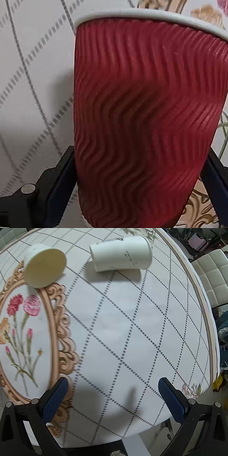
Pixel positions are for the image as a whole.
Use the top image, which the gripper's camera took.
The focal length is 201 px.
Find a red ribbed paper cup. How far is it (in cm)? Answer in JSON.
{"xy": [150, 115], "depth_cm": 6.8}
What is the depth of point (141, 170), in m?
0.073
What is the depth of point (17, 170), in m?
0.158
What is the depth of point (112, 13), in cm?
6.4
